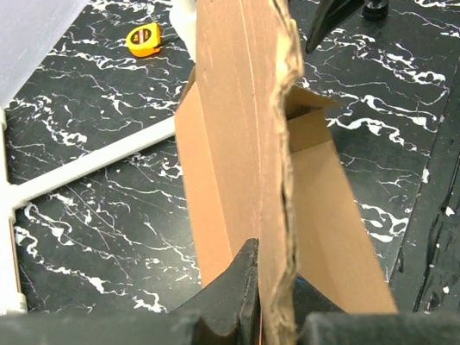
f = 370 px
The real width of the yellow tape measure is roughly 60 millimeters.
